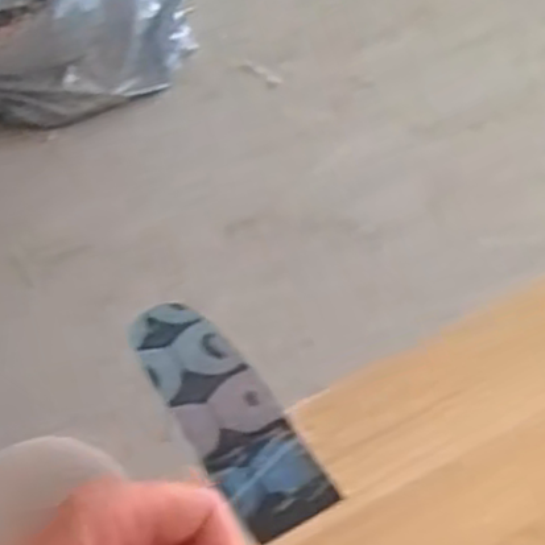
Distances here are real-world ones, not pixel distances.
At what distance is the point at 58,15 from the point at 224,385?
1.020 meters

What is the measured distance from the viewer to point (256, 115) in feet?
5.025

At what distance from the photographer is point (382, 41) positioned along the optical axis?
1.682 meters

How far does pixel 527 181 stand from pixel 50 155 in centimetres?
74.3

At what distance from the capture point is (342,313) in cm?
132.2

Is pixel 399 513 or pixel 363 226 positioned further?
pixel 363 226

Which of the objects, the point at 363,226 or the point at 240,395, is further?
the point at 363,226

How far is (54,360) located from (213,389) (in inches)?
28.88

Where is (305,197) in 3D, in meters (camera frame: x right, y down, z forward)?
(0.047, -0.110, 1.397)

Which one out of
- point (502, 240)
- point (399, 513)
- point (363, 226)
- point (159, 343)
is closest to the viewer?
point (399, 513)

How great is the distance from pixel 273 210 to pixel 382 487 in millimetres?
850

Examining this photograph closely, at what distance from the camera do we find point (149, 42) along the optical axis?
1.606m

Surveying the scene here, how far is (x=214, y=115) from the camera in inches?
60.50

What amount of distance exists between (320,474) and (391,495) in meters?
0.043

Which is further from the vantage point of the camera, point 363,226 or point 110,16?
point 110,16

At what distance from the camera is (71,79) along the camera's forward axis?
1524mm

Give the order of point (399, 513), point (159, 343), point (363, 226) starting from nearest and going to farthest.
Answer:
point (399, 513)
point (159, 343)
point (363, 226)

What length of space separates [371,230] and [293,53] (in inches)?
18.08

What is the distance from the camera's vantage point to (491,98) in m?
1.643

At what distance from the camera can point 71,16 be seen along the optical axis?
149.8cm

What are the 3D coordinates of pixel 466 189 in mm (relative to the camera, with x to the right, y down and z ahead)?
(299, -129, 1512)

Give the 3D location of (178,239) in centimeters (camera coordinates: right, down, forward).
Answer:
(-13.8, -4.8, 138.5)

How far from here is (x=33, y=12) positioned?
5.108 ft
